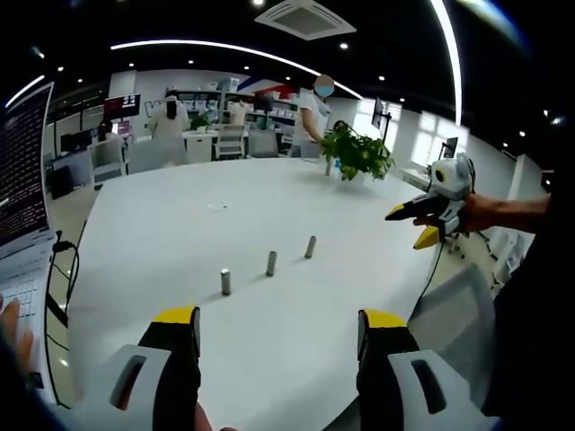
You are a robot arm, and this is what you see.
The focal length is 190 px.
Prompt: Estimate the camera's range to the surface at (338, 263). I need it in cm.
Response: 43.2 centimetres

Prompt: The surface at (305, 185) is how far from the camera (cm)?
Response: 89.3 centimetres

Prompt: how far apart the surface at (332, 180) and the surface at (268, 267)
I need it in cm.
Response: 82.9 centimetres

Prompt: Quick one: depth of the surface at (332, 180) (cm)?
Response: 105.1 centimetres

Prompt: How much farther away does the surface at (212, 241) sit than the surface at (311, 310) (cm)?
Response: 12.3 centimetres

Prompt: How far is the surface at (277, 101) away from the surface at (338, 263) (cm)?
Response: 609.4 centimetres

